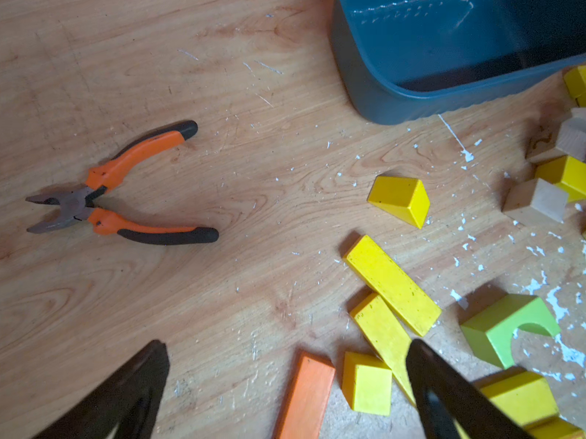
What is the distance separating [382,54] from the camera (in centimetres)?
27.5

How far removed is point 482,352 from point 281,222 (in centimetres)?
20.3

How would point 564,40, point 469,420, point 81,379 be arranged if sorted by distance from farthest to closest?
point 564,40, point 81,379, point 469,420

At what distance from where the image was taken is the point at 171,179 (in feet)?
0.768

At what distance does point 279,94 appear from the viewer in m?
0.260

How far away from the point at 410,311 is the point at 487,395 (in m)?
0.088

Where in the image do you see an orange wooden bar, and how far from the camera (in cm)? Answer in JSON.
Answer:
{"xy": [305, 395], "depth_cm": 20.1}

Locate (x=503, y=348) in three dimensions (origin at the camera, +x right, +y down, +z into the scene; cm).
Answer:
(16.8, 9.7, 20.5)

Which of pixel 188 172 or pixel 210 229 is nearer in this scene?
pixel 210 229

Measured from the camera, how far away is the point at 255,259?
22.9cm

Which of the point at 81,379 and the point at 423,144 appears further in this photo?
the point at 423,144

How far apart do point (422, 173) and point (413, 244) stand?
2.78 inches

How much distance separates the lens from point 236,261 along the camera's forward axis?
0.227 meters

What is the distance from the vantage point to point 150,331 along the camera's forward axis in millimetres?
210

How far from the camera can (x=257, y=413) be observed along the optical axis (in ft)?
0.681

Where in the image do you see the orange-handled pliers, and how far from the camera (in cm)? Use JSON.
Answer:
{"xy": [104, 221], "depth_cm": 20.2}

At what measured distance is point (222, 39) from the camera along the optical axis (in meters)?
0.265

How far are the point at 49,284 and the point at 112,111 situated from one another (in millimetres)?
162

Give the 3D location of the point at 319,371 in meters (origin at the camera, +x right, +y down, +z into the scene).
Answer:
(0.021, 0.116, 0.205)
